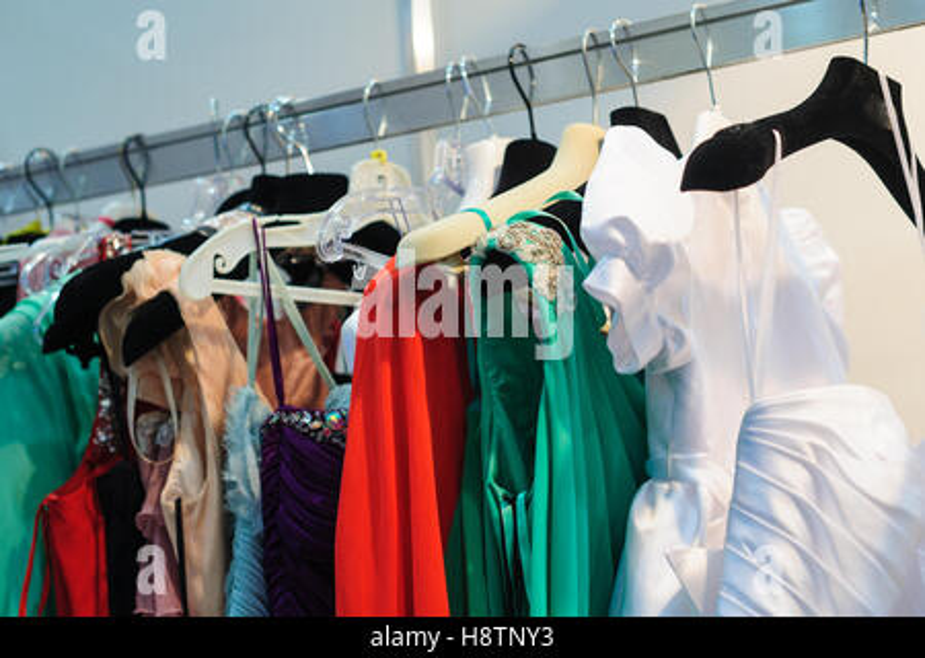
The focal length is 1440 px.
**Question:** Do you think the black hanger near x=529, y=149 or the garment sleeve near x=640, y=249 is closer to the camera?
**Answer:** garment sleeve

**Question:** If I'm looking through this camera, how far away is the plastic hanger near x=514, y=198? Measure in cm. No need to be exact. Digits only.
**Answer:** 167

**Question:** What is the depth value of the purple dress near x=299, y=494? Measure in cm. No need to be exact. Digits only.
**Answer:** 166

